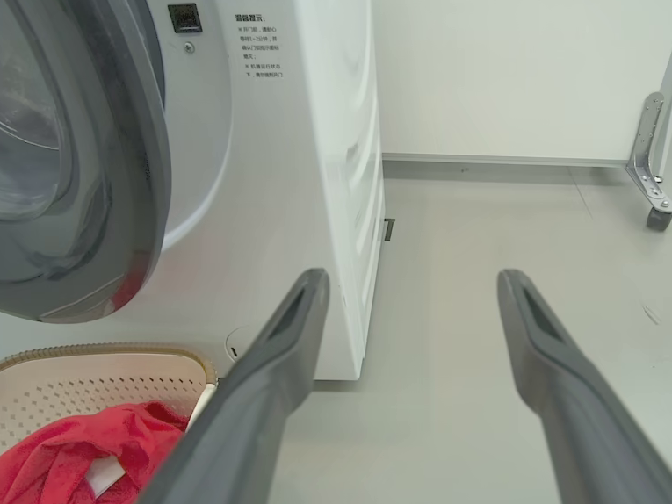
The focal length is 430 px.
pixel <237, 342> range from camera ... 54.2 cm
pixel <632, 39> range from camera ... 71.8 cm
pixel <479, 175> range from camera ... 101.9 cm
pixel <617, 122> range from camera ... 82.2 cm
